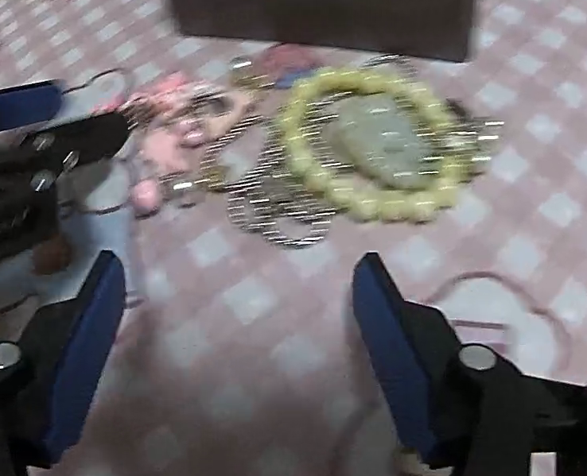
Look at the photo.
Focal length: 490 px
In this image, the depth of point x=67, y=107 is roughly 21 centimeters.
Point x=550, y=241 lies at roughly 14 centimeters from the camera.
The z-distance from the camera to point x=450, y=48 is 18 centimeters.
